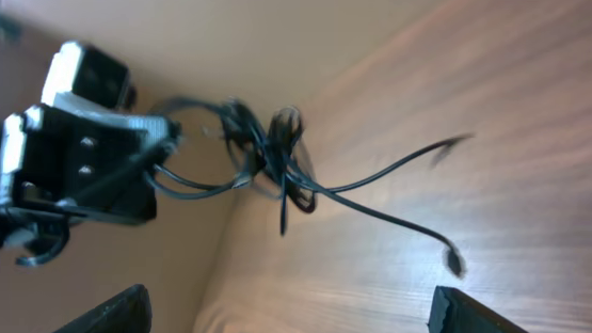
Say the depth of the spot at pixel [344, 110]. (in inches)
29.6 in
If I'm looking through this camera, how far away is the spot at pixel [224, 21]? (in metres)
0.797 m
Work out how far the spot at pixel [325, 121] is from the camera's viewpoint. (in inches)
31.7 in
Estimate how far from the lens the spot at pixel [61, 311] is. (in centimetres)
78.7 cm
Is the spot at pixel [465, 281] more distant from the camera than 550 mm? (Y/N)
N
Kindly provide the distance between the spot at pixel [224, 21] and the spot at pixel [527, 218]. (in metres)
0.714 m
